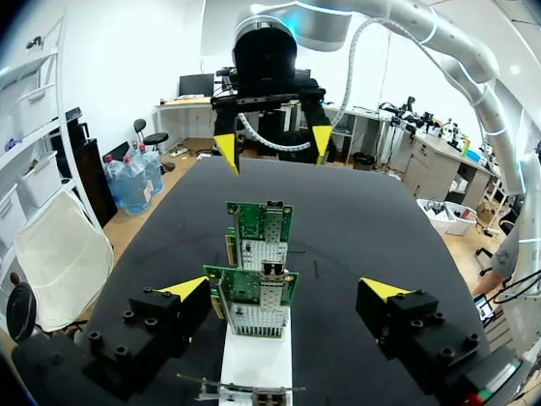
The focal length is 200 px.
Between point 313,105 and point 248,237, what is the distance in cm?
16.4

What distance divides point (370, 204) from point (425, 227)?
16.5cm

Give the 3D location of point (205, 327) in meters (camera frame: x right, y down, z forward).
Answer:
(-0.088, 0.161, 0.220)

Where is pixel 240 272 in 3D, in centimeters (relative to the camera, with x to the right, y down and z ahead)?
(-2.1, 4.7, 13.2)

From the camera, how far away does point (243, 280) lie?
13.7 centimetres

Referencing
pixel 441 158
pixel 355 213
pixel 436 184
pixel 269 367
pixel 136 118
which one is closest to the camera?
pixel 269 367

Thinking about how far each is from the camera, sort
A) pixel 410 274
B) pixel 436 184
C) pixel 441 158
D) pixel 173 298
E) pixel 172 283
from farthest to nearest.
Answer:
pixel 436 184
pixel 441 158
pixel 410 274
pixel 172 283
pixel 173 298

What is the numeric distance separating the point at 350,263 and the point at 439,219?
1.731m

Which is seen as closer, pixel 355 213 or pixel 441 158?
pixel 355 213

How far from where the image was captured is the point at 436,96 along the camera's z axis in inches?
79.58

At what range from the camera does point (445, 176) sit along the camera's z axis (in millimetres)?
1419

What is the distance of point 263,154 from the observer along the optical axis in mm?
2616

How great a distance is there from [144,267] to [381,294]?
0.341 m

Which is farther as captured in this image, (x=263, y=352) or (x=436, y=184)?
(x=436, y=184)

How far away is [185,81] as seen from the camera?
2.523 metres

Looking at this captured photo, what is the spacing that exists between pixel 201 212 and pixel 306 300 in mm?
276

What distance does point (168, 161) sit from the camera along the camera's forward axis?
239.2 cm

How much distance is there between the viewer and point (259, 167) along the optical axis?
0.601 meters

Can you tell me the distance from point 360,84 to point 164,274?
9.997 feet

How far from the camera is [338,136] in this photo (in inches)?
102.33

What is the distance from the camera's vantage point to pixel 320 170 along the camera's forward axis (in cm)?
61.2

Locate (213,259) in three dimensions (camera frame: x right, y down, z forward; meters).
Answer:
(-0.095, 0.092, 0.316)

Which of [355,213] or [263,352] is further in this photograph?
[355,213]
